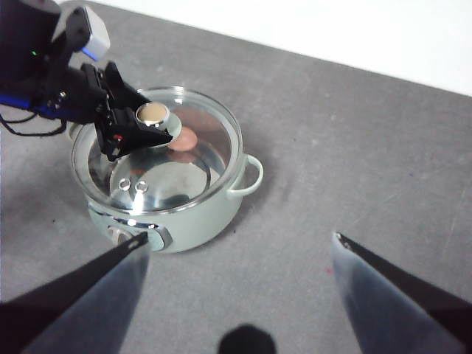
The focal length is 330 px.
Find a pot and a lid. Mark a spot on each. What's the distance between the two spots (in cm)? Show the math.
Pot: at (190, 214), depth ≈ 42.6 cm
Lid: at (161, 180), depth ≈ 56.1 cm
Offset across the image ≈ 8.2 cm
Depth offset = 56.1 − 42.6 = 13.5 cm
Distance = √(offset across the image² + depth offset²) = √(8.2² + 13.5²) = 15.8 cm
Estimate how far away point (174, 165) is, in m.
0.59
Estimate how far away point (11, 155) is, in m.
0.63
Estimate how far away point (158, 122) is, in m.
0.42
